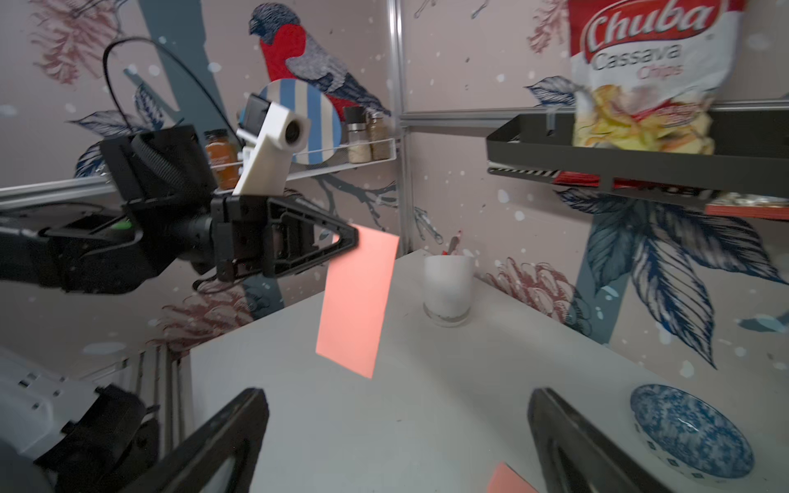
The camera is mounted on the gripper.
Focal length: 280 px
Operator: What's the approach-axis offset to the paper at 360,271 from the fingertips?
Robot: Still 5 in.
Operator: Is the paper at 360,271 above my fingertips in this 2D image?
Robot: Yes.
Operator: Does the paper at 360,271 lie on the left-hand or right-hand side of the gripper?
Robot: Left, as far as I can tell.
